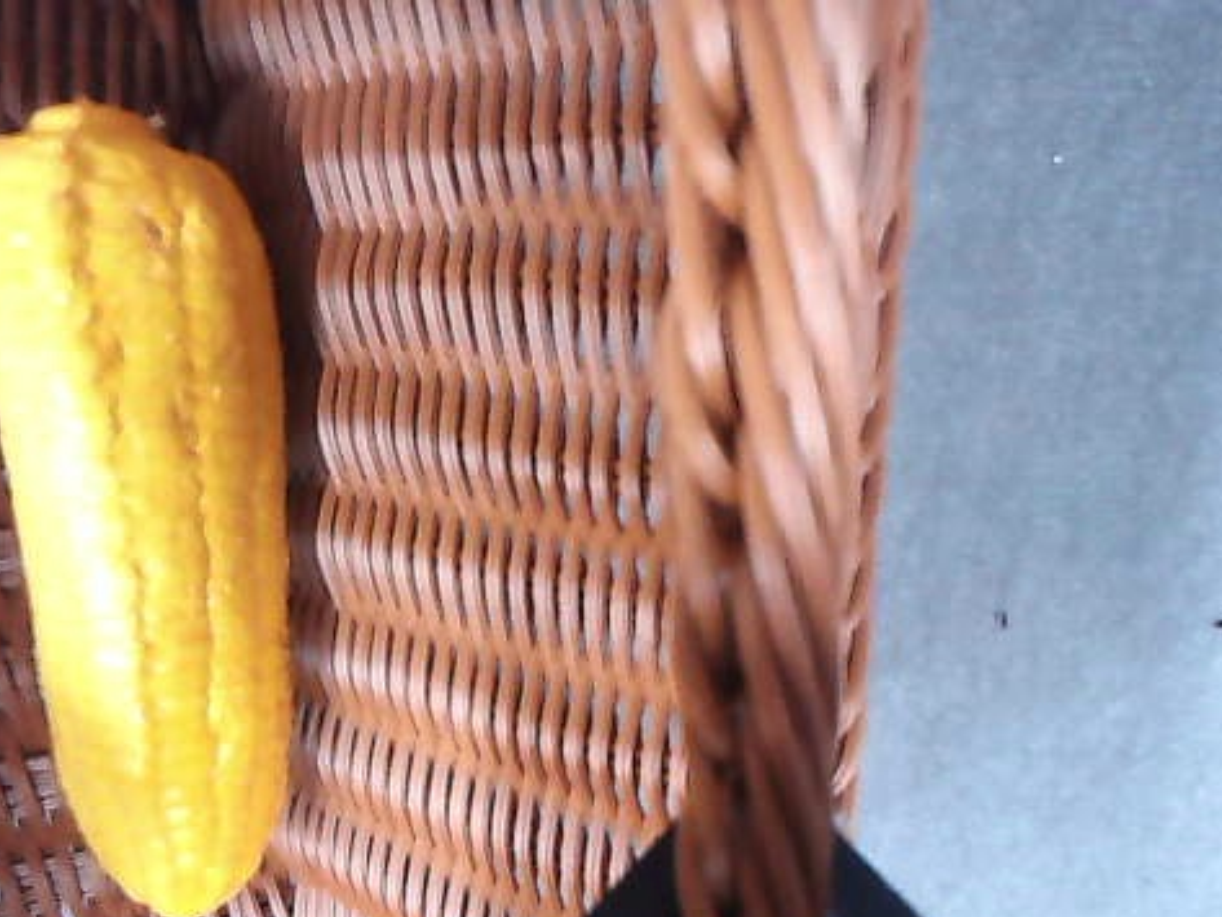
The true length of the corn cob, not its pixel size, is 5.4 inches.
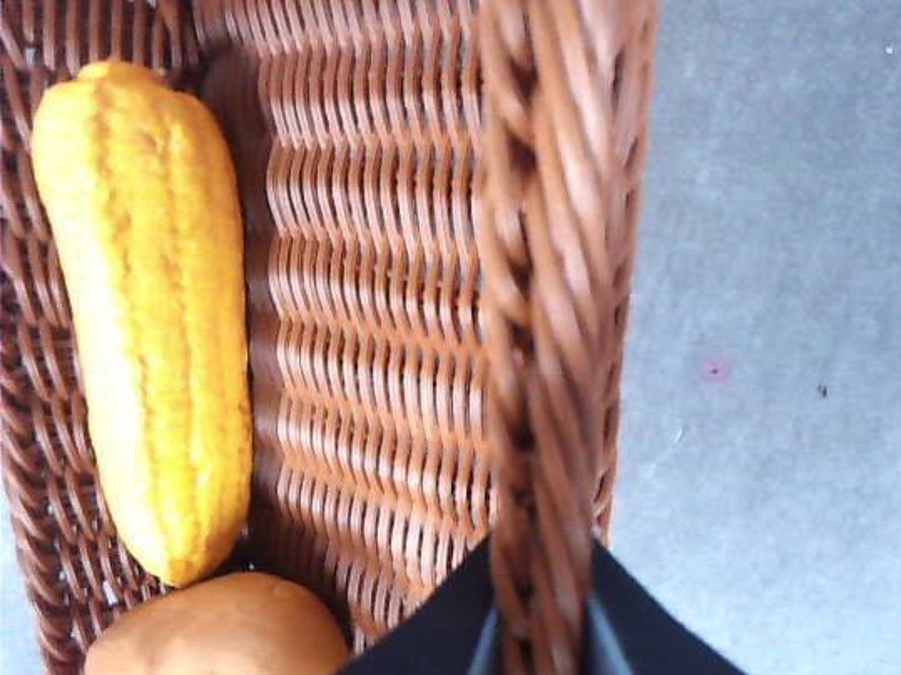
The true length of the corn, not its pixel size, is 5.3 inches.
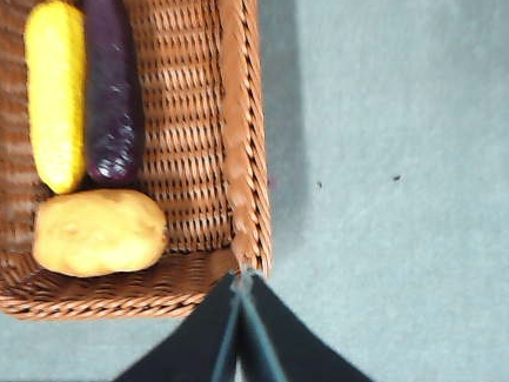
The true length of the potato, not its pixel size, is 3.2 inches.
